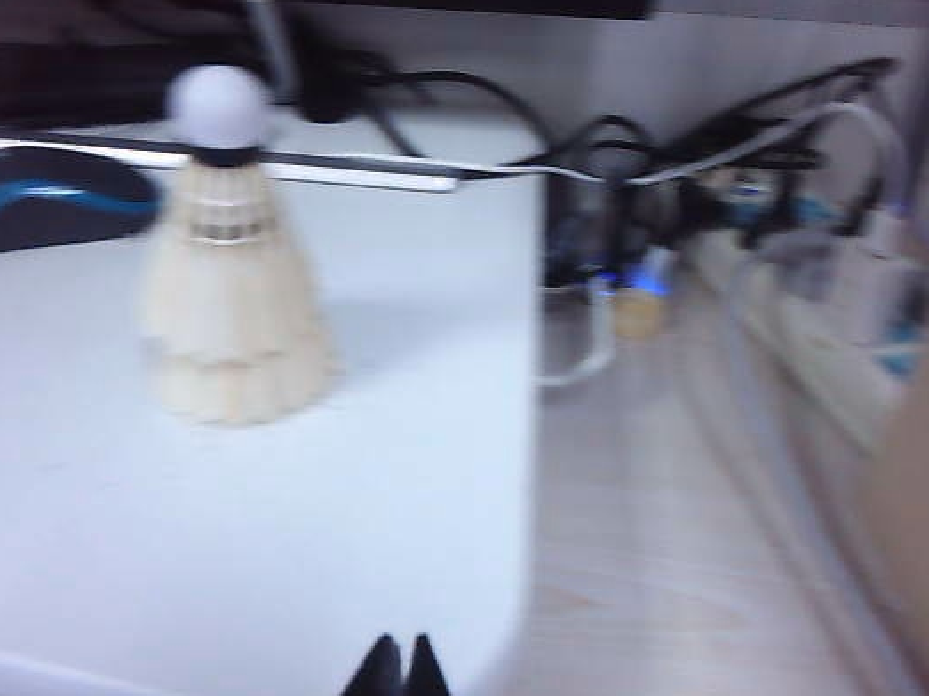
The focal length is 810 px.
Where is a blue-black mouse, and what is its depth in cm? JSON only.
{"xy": [15, 199], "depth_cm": 35.6}
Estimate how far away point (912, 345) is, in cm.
37.4
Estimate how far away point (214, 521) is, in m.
0.237
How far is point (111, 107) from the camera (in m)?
0.509
